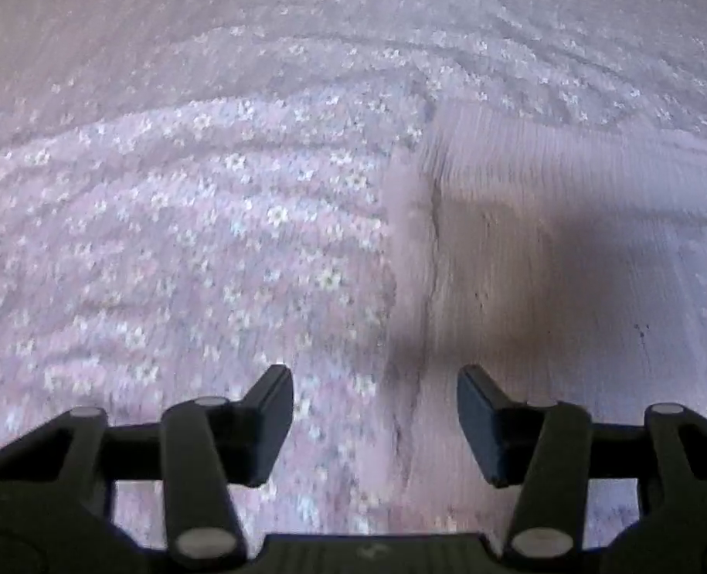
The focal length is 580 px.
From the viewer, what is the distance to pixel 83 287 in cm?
27.7

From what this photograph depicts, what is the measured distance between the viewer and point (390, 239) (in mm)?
289

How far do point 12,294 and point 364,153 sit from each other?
217mm

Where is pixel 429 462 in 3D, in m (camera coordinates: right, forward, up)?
(0.029, 0.220, -0.070)

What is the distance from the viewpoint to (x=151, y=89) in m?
0.38

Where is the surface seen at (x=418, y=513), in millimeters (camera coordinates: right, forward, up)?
(24, 207, -87)

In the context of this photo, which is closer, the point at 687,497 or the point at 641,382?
the point at 687,497

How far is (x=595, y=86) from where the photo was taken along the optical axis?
0.38 meters

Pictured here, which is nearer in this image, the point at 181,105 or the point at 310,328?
the point at 310,328

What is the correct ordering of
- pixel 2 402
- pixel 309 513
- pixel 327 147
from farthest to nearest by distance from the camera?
pixel 327 147, pixel 2 402, pixel 309 513

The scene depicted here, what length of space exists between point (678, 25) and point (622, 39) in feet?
0.30

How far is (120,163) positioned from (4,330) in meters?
0.13

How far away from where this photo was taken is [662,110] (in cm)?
35.8

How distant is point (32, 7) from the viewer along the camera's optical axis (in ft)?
1.67

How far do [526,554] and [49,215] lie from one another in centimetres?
33.0

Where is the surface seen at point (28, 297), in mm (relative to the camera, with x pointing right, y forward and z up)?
(-175, 274, -8)

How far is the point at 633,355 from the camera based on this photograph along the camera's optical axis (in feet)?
0.79

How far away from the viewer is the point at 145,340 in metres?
0.26

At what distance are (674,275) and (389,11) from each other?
1.051 ft

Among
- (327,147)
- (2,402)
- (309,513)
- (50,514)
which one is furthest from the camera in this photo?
(327,147)

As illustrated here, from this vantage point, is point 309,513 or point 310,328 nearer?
point 309,513

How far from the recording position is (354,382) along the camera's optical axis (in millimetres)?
242

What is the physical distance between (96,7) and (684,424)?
59.3 centimetres
